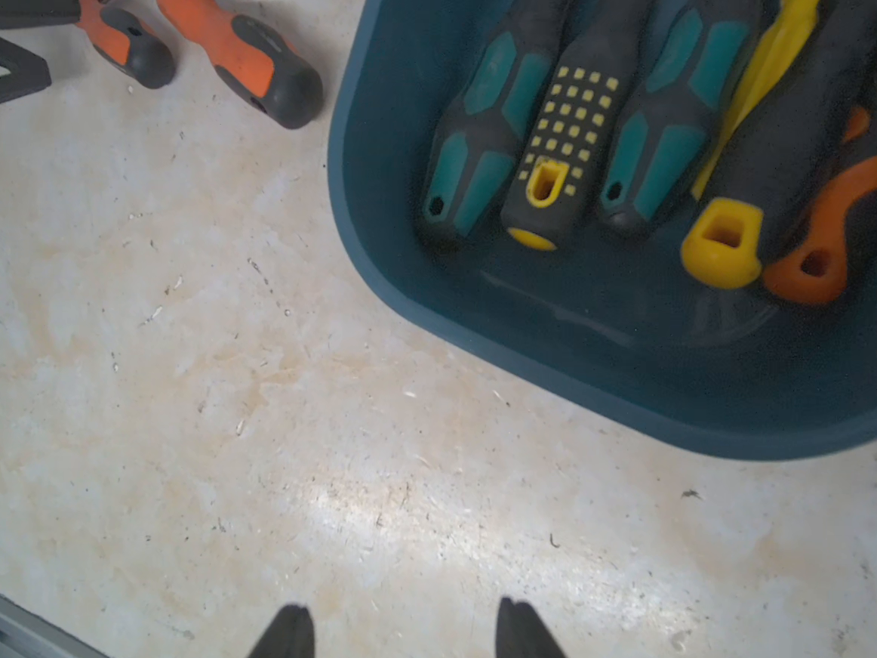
> If the camera rolled a half turn around its lens axis, which side of the image would the teal-and-black screwdriver near (670, 116) be on, left or right?
left
> If this photo were flipped left-to-right, on which side would the slim orange-and-black screwdriver near (862, 198) appear, right or left?
left
> To separate the slim orange-and-black screwdriver near (862, 198) from the yellow-dotted black screwdriver near (560, 170) by inserting the gripper between them, on which side of the slim orange-and-black screwdriver near (862, 198) does it enter in the image, right or left?
left
